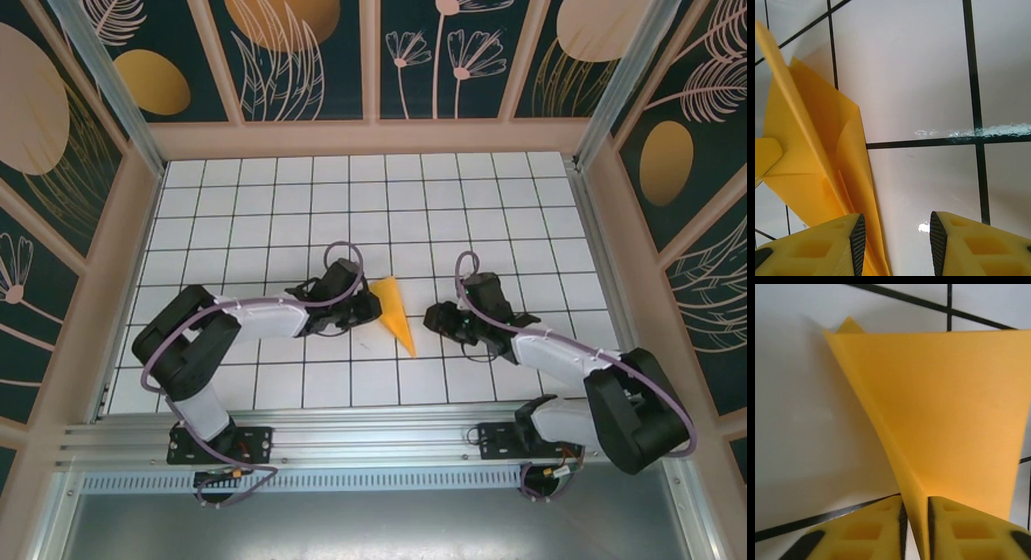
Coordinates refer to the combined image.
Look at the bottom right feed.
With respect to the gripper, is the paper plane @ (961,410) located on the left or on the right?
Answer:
right
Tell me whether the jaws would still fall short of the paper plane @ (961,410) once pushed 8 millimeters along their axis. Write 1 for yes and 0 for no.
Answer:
1
